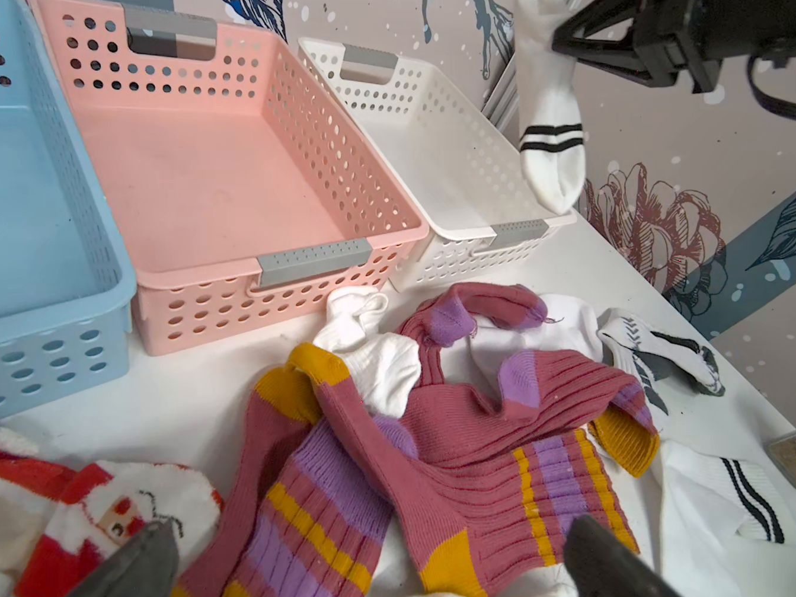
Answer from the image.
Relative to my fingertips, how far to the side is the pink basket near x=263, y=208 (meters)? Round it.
To line the gripper up with the pink basket near x=263, y=208, it needs to move 0.10 m to the left.
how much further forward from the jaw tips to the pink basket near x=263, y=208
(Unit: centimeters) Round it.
To be level with the pink basket near x=263, y=208, the gripper must still advance 31 cm.
